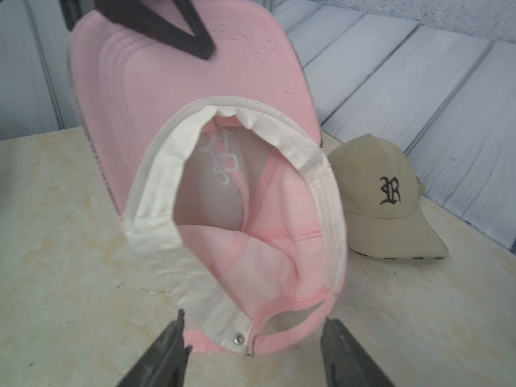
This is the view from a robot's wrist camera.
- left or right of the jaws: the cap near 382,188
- Right.
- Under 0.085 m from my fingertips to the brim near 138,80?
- No.
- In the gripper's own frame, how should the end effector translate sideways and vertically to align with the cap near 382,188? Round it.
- Right: 0.19 m, down: 0.07 m.
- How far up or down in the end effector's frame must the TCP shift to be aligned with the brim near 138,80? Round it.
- Up: 0.08 m.
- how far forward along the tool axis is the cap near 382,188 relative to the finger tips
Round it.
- ~0.26 m.
